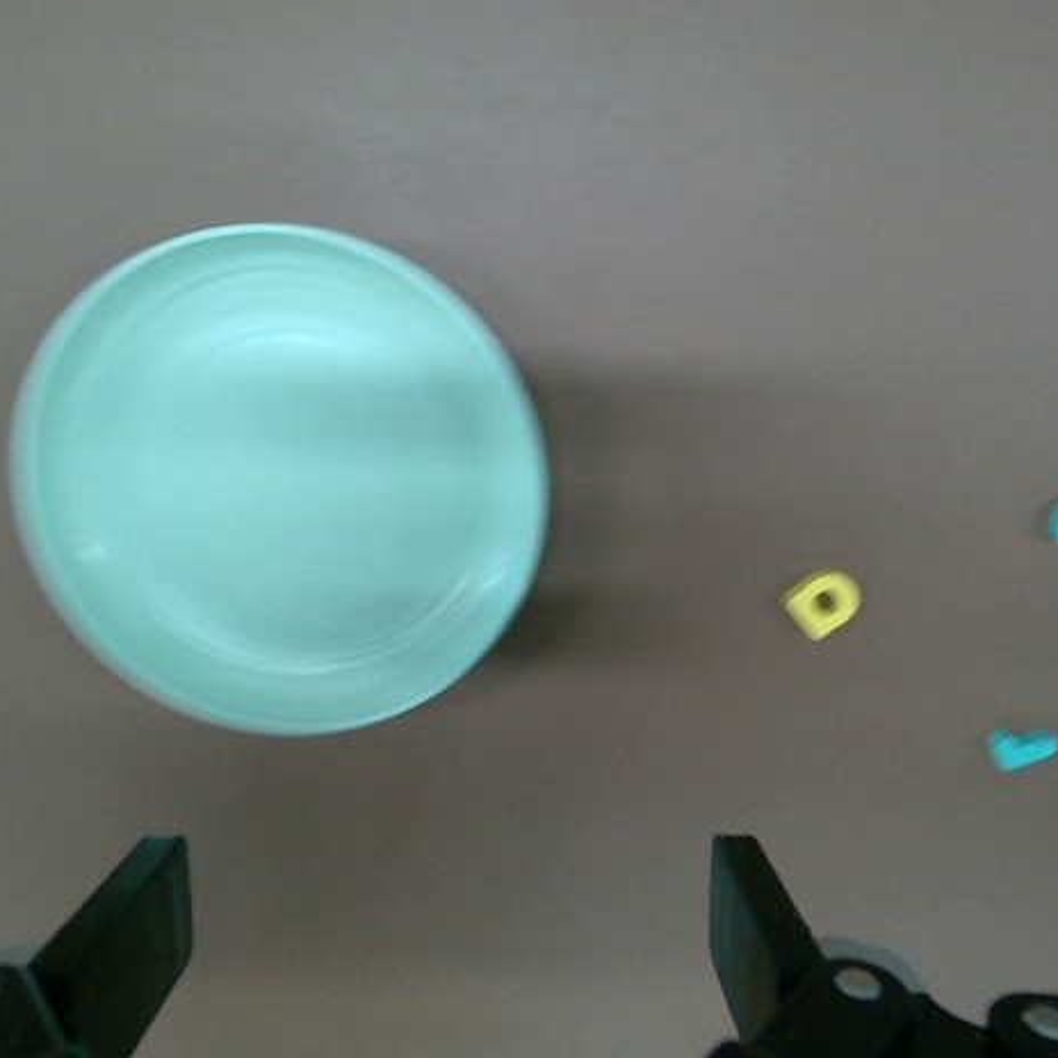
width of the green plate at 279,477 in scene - 8 inches.
